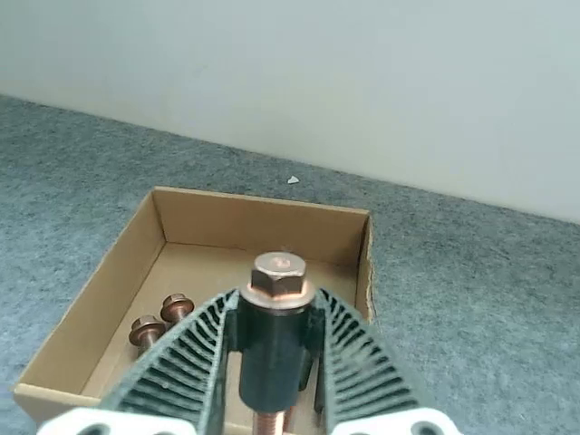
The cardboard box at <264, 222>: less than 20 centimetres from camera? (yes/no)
No.
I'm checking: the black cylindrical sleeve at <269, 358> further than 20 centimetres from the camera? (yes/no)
No.
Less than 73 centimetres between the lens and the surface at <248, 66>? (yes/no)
Yes.
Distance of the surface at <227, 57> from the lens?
The surface at <227, 57> sits about 36.9 centimetres away.
